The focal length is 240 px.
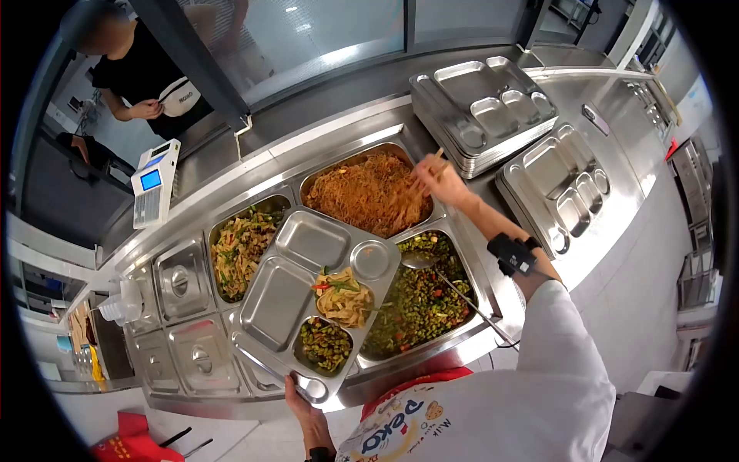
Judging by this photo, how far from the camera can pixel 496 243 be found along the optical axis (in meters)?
0.304

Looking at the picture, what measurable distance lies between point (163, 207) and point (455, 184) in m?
0.782

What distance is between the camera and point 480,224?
0.374 m

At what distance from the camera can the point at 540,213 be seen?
17.73 inches

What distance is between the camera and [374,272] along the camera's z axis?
0.445 metres

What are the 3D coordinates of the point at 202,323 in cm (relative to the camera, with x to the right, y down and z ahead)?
(-51.6, 32.8, 54.7)

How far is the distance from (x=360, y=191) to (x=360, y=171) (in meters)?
0.077

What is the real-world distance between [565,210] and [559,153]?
0.545 ft

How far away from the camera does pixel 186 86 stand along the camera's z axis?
1.947 ft

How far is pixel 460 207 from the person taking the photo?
0.400m

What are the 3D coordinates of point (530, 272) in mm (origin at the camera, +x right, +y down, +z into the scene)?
(230, 77, 271)

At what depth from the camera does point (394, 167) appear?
65.0 centimetres

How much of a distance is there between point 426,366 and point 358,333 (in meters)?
0.206

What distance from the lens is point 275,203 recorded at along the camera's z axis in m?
0.679

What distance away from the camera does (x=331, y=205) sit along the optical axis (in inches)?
23.06

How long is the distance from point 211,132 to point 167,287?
1.873ft

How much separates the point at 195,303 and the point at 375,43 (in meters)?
1.368

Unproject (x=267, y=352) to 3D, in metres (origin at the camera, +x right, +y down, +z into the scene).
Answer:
(-0.211, 0.284, 0.405)
